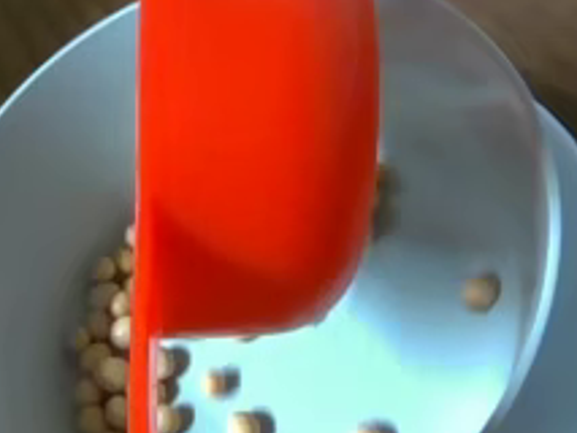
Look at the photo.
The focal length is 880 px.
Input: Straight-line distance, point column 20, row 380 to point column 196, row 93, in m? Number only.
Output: 0.095
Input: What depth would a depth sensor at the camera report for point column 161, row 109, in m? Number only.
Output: 0.102
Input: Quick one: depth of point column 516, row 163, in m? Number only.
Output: 0.155
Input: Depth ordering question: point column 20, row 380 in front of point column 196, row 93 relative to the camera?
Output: No.
